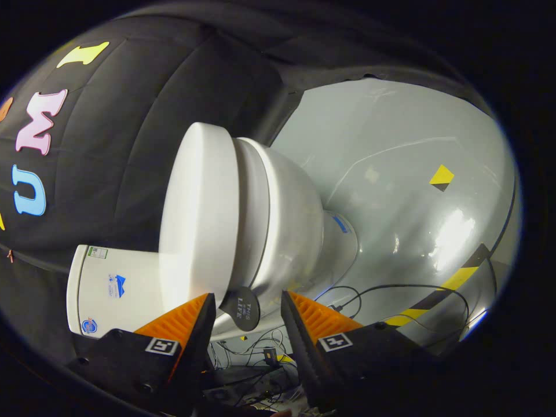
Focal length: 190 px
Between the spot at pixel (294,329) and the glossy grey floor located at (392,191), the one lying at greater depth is the glossy grey floor located at (392,191).
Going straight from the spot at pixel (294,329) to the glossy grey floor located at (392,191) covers 18 inches.
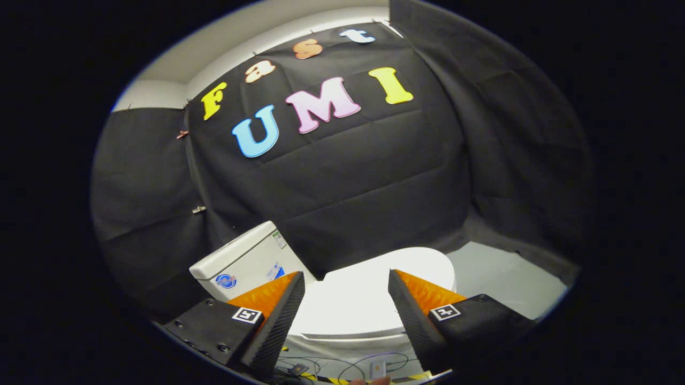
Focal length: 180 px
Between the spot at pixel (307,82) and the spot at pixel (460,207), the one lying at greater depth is the spot at pixel (460,207).
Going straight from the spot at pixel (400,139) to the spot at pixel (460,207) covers 25 inches.
